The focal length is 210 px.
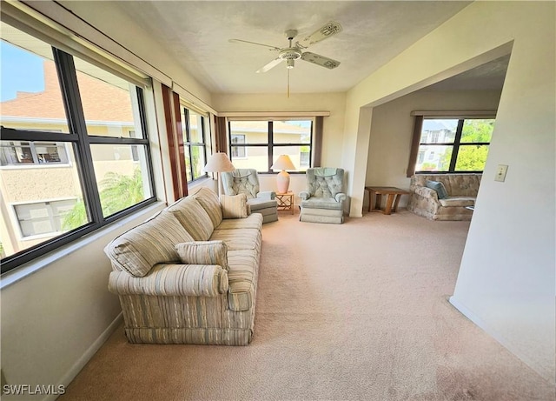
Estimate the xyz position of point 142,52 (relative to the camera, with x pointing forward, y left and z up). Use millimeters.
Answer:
(1949, 1233, 1348)

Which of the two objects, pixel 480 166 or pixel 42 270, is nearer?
pixel 42 270

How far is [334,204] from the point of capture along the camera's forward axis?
3791 millimetres

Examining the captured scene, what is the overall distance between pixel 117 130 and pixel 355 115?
3.62 m

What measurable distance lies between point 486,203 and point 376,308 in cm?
117

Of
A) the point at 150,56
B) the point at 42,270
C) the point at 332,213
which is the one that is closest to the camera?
the point at 42,270

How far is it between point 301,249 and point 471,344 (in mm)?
1783

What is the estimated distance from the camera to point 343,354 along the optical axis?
1437mm

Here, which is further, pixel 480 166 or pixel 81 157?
pixel 480 166

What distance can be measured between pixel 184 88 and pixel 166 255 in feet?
8.01

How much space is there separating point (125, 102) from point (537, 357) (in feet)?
12.3

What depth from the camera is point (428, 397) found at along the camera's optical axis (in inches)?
46.6

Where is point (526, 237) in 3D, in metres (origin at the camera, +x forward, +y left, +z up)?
(1.33, -1.55, -0.23)

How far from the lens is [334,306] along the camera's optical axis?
1874 mm

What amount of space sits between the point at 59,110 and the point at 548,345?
131 inches

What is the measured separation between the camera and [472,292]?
171 centimetres

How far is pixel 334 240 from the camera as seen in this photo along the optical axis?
319 cm

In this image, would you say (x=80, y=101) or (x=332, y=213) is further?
(x=332, y=213)

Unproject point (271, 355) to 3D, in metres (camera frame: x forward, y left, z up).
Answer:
(1.43, 0.04, -1.03)

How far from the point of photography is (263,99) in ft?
14.5

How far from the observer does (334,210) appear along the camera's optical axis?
382 centimetres

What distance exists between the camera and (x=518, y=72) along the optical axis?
1337 millimetres

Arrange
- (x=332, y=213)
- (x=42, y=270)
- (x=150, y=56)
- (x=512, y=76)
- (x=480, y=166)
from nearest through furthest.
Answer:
(x=42, y=270), (x=512, y=76), (x=150, y=56), (x=332, y=213), (x=480, y=166)
